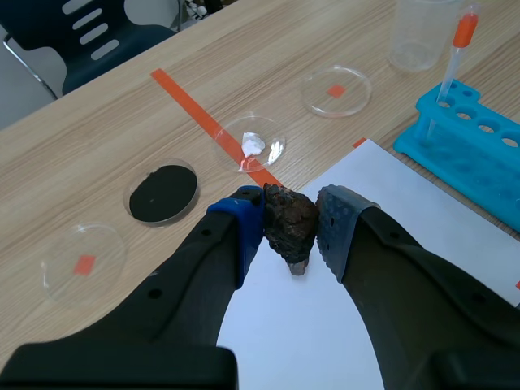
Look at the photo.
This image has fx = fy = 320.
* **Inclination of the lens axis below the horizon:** 57°
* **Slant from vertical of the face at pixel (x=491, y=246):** 89°
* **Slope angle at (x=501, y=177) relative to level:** 7°
